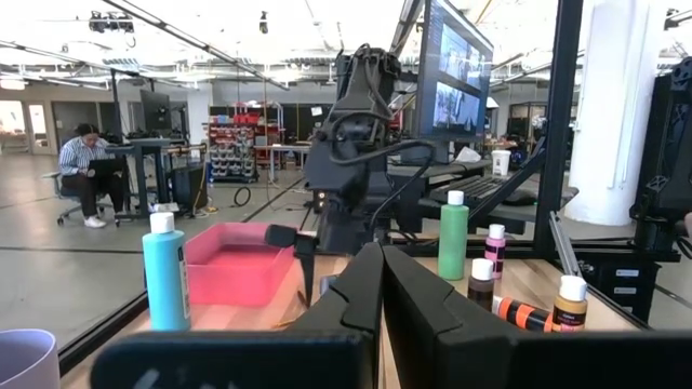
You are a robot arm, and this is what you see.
Question: If someone accidentally deleted half the image and the blue bottle at x=162, y=242 survived, which half went, right or left?
(1) left
(2) right
Answer: 2

Question: If the blue bottle at x=162, y=242 were pushed a little toward the right edge of the frame, would it get farther from the centre?
(1) yes
(2) no
Answer: 2

